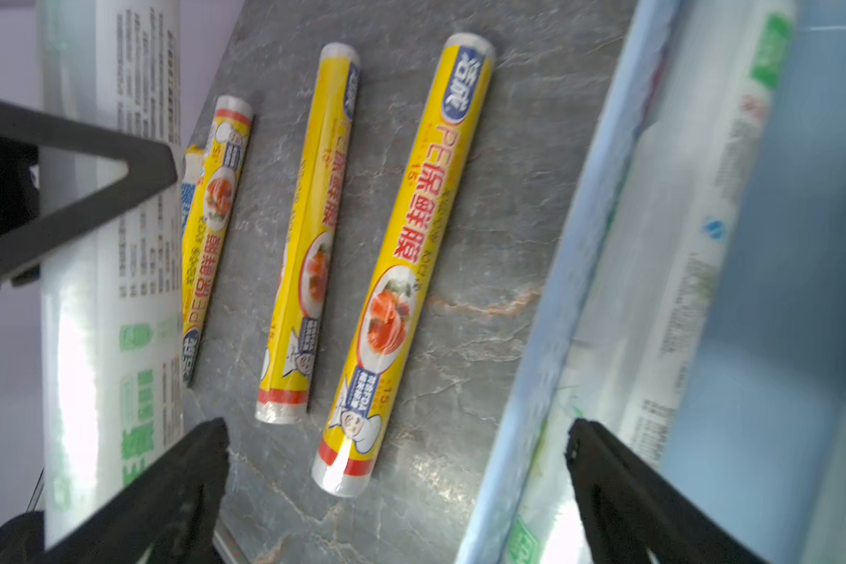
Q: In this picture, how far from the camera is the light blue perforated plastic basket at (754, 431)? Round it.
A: 17 cm, roughly.
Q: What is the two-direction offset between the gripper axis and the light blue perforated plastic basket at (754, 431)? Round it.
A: Shift 16 cm to the right and 6 cm down.
